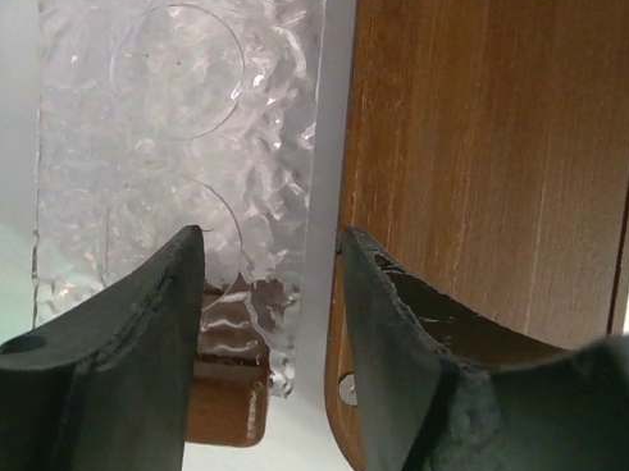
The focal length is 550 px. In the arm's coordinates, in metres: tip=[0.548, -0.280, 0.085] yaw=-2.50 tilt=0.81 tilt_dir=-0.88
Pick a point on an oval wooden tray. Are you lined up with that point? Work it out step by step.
Oval wooden tray: at (501, 94)
Going straight down, the gripper lands at: (282, 206)
Offset right in the picture ≈ 0.073 m
Offset up in the picture ≈ 0.041 m
Picture right, in the arm's axes = (cos(yaw), sin(yaw)) = (cos(-2.50), sin(-2.50)) = (-0.801, -0.598)
Picture up, in the arm's axes = (-sin(yaw), cos(yaw)) = (0.598, -0.801)
Move = offset right * picture right + offset up * picture up = 0.073 * (-0.801, -0.598) + 0.041 * (0.598, -0.801) = (-0.034, -0.076) m
New position = tip + move = (0.548, -0.280) + (-0.034, -0.076) = (0.514, -0.356) m
Distance to move = sqrt((-0.034)^2 + (-0.076)^2) = 0.083 m
Lined up (within 0.02 m)? 0.083 >= 0.02, so no
